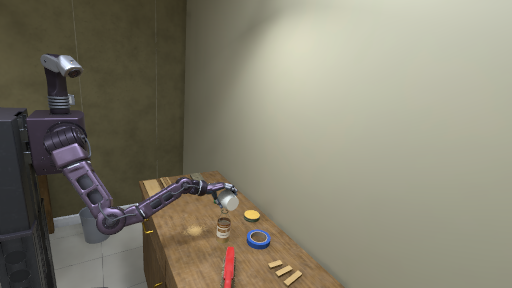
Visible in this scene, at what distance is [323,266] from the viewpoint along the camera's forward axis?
3.432ft

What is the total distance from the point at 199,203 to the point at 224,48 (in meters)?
1.069

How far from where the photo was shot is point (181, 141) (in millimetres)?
2665

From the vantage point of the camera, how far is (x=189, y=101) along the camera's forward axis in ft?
7.933

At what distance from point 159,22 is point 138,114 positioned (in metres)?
0.883

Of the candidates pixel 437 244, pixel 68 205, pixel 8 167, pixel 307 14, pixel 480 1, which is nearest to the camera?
pixel 480 1

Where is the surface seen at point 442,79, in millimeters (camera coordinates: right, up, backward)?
(499, 173, -644)

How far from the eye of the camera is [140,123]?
238.6 cm

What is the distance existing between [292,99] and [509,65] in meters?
0.723

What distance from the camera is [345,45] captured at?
88.5cm

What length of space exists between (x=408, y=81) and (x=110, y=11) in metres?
2.308

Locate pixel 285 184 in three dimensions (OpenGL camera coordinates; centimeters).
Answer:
(15.1, -20.7, -122.8)

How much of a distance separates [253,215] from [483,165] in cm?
98.1

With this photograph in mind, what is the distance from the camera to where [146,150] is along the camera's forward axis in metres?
2.491

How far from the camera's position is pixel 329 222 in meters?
1.002

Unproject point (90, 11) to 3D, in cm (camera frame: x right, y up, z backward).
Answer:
(-133.8, 107.1, -194.5)

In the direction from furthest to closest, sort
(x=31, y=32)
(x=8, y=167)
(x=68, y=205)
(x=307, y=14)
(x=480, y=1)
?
(x=68, y=205)
(x=31, y=32)
(x=307, y=14)
(x=8, y=167)
(x=480, y=1)

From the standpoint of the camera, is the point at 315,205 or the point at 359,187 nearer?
the point at 359,187

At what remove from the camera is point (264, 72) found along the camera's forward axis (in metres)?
1.318

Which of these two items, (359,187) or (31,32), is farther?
(31,32)

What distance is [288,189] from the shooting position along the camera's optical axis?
1211 mm

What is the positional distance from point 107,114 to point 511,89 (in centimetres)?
256.5

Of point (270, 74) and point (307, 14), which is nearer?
point (307, 14)
